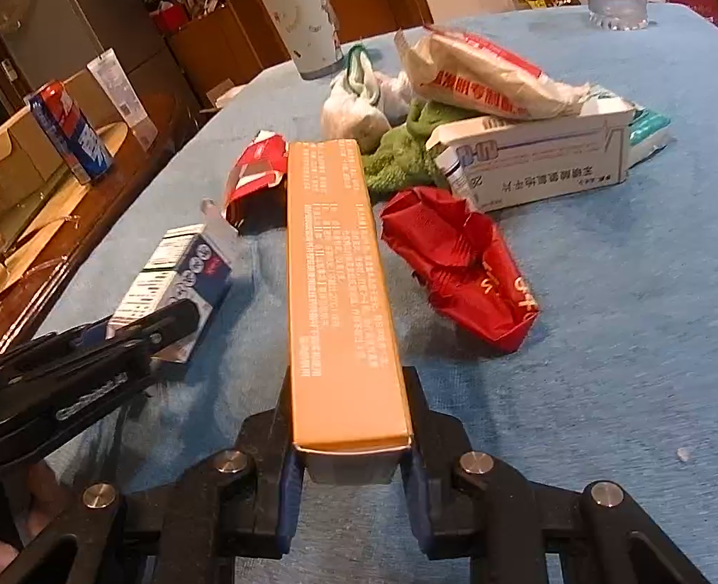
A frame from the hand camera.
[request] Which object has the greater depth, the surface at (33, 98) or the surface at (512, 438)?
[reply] surface at (33, 98)
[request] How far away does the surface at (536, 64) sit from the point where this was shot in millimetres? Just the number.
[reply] 364
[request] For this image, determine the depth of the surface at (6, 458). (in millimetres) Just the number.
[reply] 99
